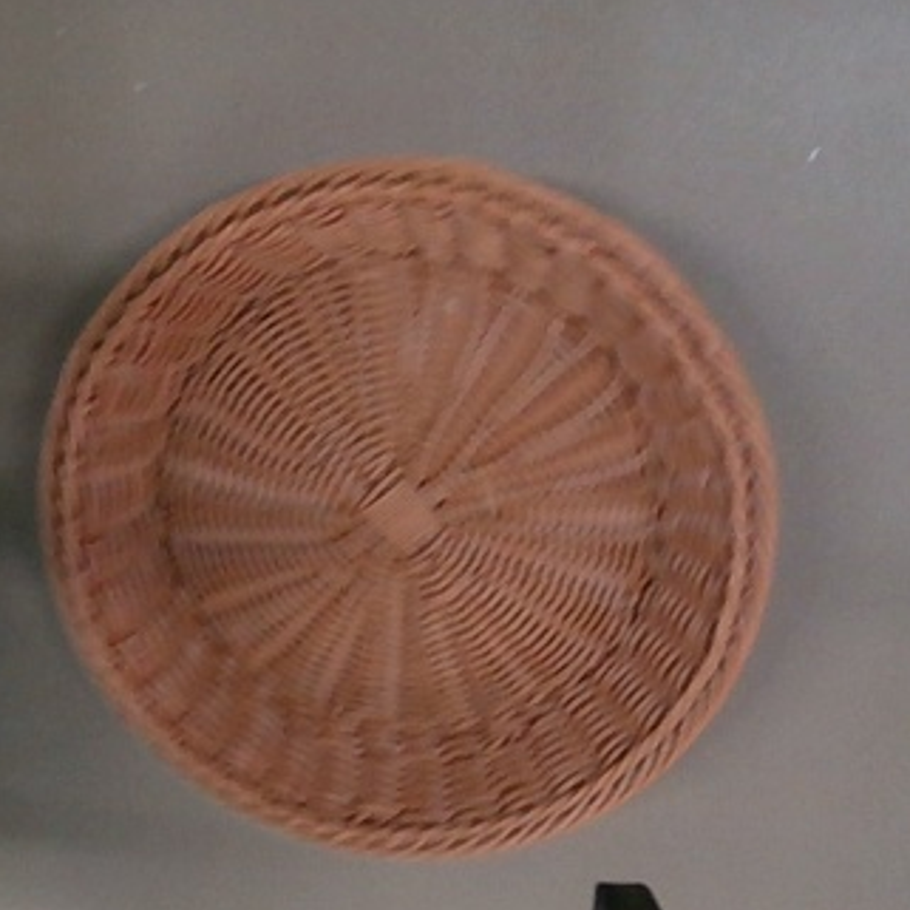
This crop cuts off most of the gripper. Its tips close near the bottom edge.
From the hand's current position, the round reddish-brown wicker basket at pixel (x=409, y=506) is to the right.
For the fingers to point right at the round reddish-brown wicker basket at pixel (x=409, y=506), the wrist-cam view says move up.
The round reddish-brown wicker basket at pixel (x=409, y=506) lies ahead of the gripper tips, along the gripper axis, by 32 cm.
